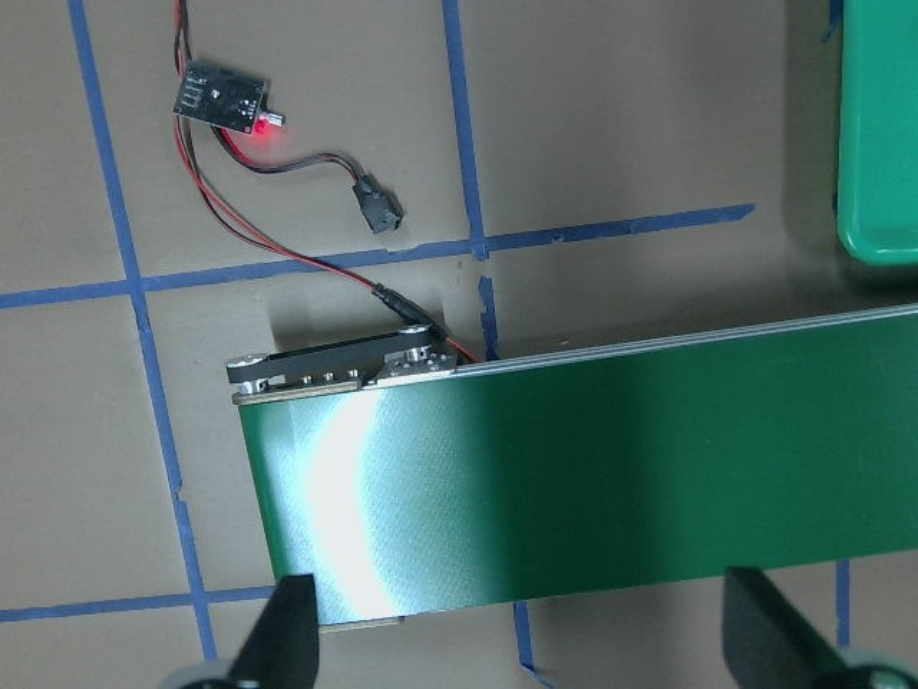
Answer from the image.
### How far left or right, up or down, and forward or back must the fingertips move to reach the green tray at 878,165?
25.9cm to the right, 14.5cm up and 29.7cm forward, gripper frame.

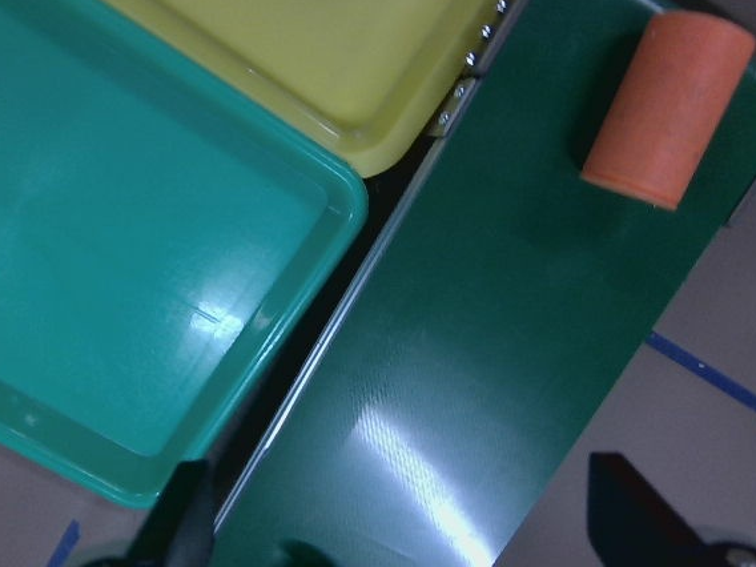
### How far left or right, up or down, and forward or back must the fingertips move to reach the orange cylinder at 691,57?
13.7cm to the right, 12.8cm up and 12.4cm forward, gripper frame.

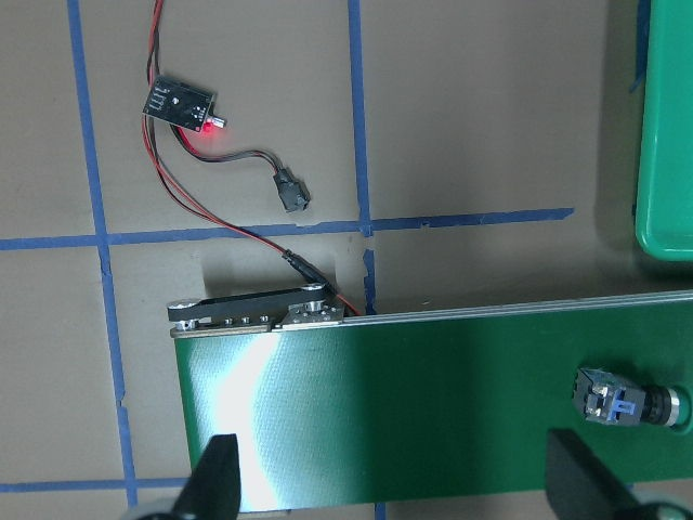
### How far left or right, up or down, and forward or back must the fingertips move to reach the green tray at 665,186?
26.4cm to the right, 9.1cm up and 29.6cm forward, gripper frame.

